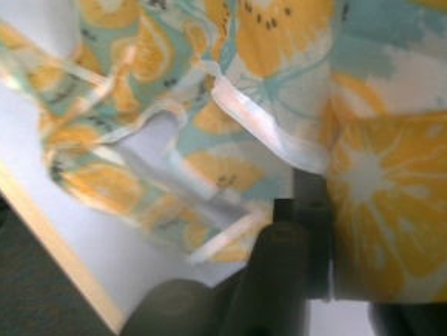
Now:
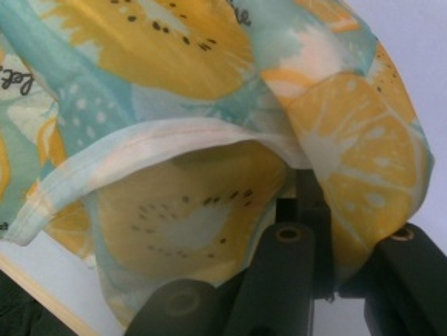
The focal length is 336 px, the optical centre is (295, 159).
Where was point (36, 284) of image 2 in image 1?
[29, 196]
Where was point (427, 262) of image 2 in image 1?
on the gripper
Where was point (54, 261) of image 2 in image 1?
[60, 175]
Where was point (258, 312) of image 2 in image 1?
on the gripper
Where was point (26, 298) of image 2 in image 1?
out of view
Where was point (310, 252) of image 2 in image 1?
on the gripper
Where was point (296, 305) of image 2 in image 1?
on the gripper
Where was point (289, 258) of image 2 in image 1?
on the gripper
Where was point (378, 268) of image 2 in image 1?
on the gripper
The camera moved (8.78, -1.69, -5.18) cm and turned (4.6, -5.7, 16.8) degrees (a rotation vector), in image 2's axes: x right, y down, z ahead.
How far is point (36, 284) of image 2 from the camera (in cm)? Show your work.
Match in image 1: (29, 196)
Lens distortion: small
Without the rotation = (29, 196) rotated by (-4.6, 5.7, -16.8) degrees = (99, 287)
Parallax in x = 99 - 36 = 63 px
Pixels from centre = 99 - 295 = -196 px
Depth = (focal length * move right - pixels from centre * move ahead) / parallax = (336 * 8.78 - (-196) * (-5.18)) / 63 = (2950.08 - 1015.28) / 63 = 1934.8 / 63 = 30.7 cm
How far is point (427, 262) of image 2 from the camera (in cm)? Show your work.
Match in image 1: it moves with the camera, so can't triangulate
Estimated depth ≈ 6.4 cm
